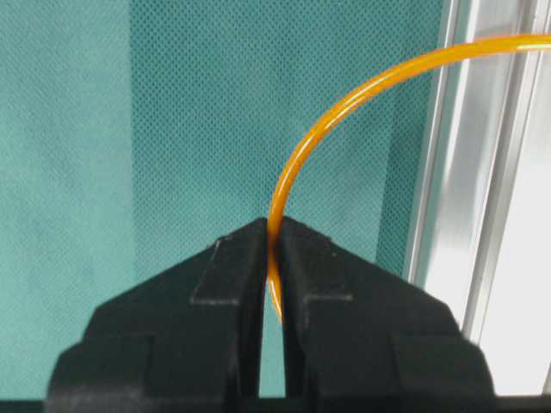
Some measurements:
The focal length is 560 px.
Answer this for the image: the spot at pixel (217, 109) closer to the camera than the spot at pixel (332, 394)?
nope
is the spot at pixel (131, 365) nearer to camera compared to the spot at pixel (445, 156)
yep
Compute the norm of the vector from the spot at pixel (16, 259) to the spot at pixel (332, 394). Give it in centimetres. Tell me briefly.
The distance from the spot at pixel (16, 259) to the spot at pixel (332, 394) is 18.1 cm.
How far is the spot at pixel (330, 212) from where the picture was taken in centimetres? Tell me briefly.
In this image, the depth of the spot at pixel (330, 212) is roughly 20.1 cm.
